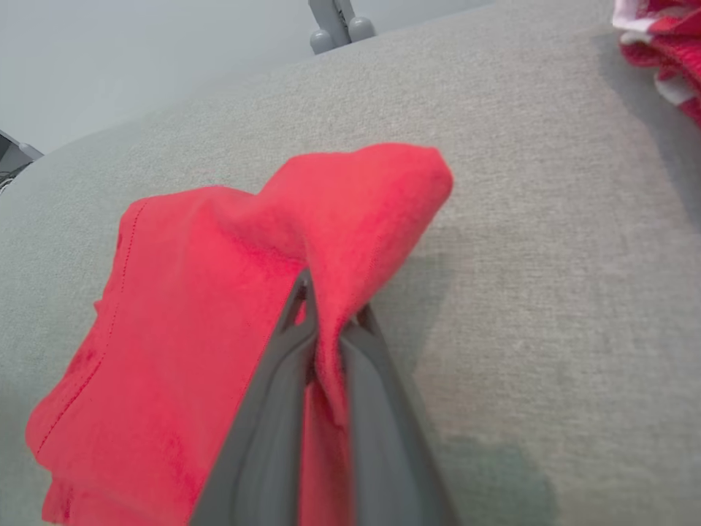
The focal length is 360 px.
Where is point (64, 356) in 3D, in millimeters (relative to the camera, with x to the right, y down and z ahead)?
(-204, 67, 242)

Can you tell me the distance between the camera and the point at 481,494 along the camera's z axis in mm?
131

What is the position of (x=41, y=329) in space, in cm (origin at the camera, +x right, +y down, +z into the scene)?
(-24.6, 5.3, 26.8)

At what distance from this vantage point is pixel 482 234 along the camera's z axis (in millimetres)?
173

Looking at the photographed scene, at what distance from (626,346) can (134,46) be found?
0.87 metres

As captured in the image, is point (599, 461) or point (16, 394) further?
point (16, 394)

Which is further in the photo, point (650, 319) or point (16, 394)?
point (16, 394)

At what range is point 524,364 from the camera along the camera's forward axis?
143mm

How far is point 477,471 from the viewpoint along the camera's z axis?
0.13m

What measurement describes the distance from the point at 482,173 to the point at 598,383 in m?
0.11

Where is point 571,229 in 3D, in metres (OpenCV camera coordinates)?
(0.096, -0.015, 0.161)

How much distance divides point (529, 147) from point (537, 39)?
0.330 feet

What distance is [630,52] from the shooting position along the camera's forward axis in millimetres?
175

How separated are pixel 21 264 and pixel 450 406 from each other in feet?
1.37

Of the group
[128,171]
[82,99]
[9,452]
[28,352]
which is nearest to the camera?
[9,452]

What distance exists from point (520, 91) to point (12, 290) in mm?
449

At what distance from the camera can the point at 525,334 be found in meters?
0.15

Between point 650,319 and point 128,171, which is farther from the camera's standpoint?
point 128,171

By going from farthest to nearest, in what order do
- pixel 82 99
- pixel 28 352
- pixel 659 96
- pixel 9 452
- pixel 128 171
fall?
pixel 82 99, pixel 128 171, pixel 28 352, pixel 9 452, pixel 659 96

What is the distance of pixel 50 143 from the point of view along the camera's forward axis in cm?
96.8

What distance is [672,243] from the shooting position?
0.14 meters

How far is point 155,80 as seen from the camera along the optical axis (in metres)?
0.73

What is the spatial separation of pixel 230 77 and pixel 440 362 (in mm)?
742
